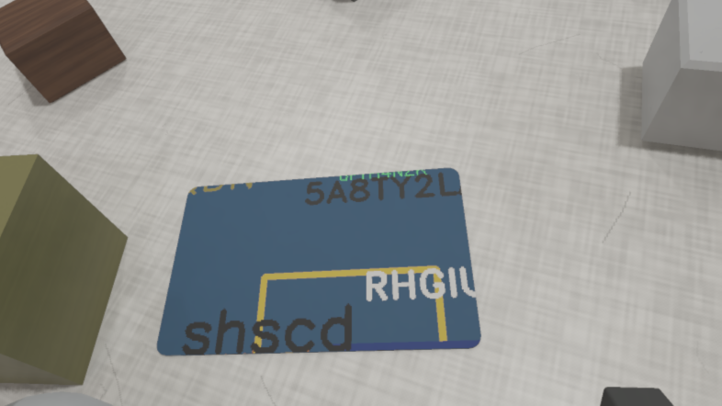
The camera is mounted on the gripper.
The sideways and vertical offset from the gripper's axis to the cube at pixel [23, 271] is 0.065 m left and 0.007 m up.
In the eye-in-hand camera, the up/down gap between the gripper's aim and the block at pixel [55, 38] is 0.053 m up.
For the TCP to aim directly at the surface at [668, 144], the required in-plane correction is 0.103 m right and 0.027 m up.
When the surface at [6, 99] and the surface at [223, 367] are compared by distance to the fingertips, the closer is the surface at [223, 367].
Distance from the claw tips to the card at pixel [322, 267] is estimated at 0.056 m.
